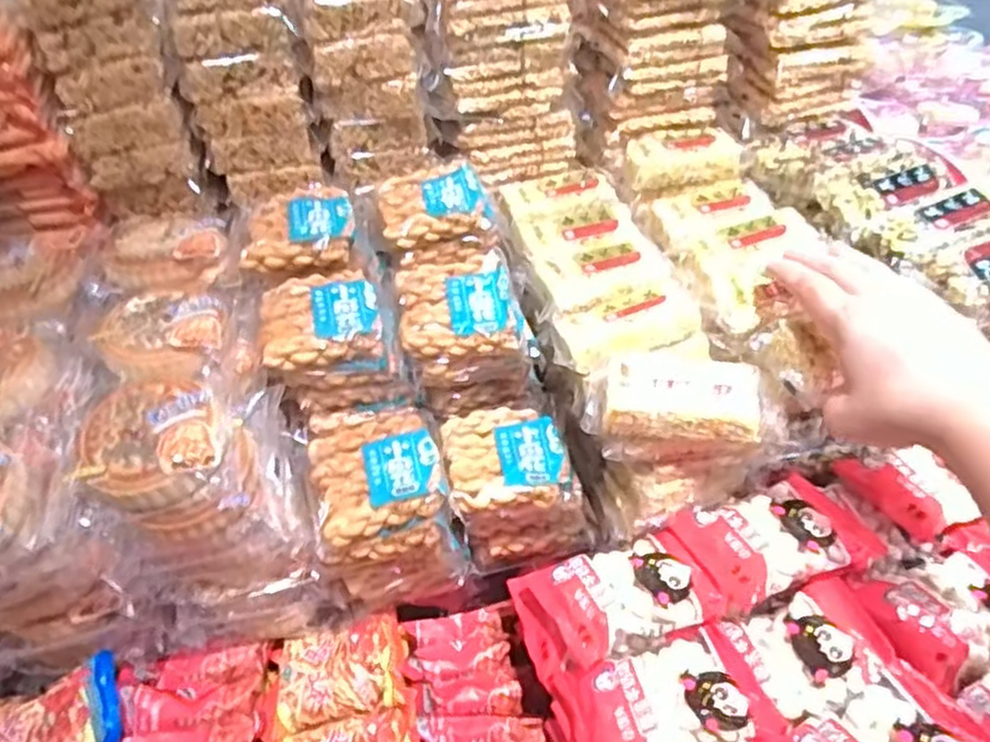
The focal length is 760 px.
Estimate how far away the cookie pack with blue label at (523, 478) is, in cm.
53.6
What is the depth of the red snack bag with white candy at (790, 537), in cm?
49.2
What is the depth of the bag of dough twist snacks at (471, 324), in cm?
53.0
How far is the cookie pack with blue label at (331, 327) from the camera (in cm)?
50.4
